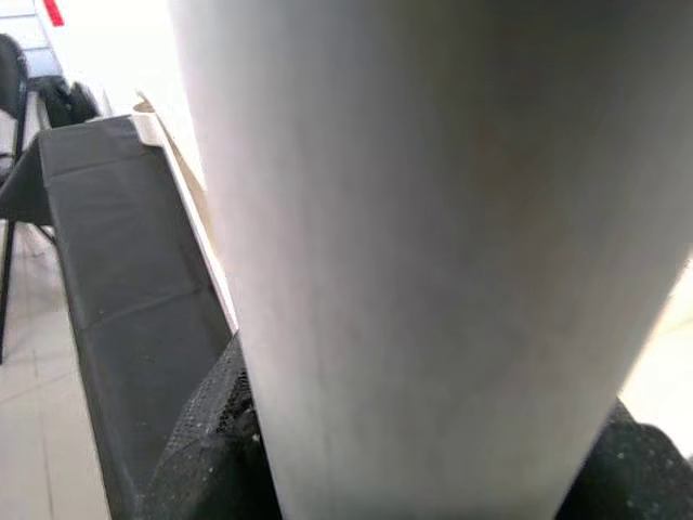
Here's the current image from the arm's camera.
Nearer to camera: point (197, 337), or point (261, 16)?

point (261, 16)

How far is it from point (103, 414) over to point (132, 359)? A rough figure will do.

41 millimetres

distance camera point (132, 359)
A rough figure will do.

303 millimetres

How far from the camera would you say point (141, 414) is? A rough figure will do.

271 millimetres

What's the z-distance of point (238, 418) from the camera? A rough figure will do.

63 millimetres

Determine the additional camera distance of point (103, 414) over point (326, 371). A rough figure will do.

221 millimetres

